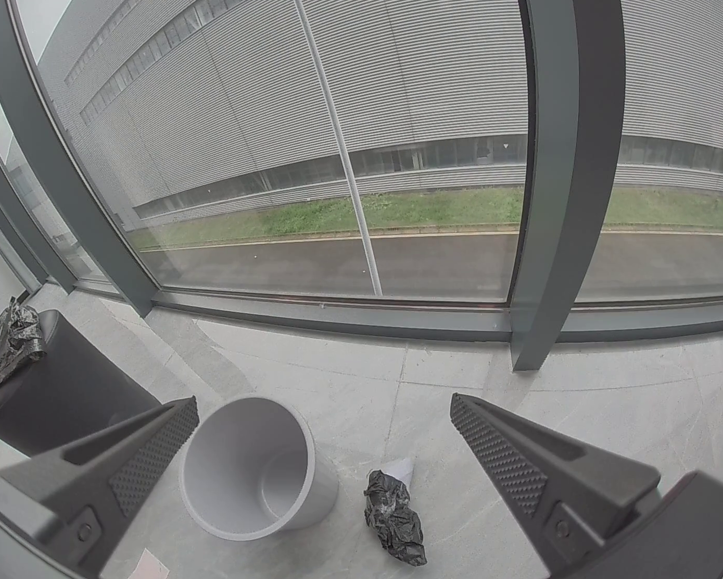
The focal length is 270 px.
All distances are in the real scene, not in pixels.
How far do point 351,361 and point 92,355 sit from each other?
2.101 feet

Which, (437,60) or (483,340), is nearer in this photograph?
(437,60)

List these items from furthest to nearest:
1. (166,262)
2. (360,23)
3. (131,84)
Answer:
(166,262) > (131,84) > (360,23)

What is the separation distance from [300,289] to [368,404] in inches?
15.51

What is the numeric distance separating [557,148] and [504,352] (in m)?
0.474

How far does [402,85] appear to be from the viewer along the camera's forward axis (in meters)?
0.383

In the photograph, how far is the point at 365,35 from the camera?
0.330 m

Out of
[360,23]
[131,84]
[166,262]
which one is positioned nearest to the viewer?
[360,23]

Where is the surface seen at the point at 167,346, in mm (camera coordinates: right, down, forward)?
(-726, 232, 859)

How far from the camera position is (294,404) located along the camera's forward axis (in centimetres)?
64.8

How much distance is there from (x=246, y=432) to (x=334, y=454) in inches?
7.96

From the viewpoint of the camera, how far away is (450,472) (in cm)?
47.9

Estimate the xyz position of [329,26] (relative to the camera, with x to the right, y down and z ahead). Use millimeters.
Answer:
(-37, -431, 324)

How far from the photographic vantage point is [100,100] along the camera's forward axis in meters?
0.436

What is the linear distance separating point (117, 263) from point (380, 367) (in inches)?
43.48

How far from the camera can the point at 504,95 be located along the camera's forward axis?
357 mm

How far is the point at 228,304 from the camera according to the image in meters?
0.891

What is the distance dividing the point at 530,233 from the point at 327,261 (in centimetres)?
47.7

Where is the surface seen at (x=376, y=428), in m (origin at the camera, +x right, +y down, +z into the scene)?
(0.038, 0.307, 0.574)

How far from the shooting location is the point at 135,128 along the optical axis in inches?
19.75

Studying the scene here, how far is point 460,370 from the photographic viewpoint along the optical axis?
0.630 meters

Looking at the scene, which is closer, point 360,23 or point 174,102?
point 360,23

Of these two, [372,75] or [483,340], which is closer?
[372,75]
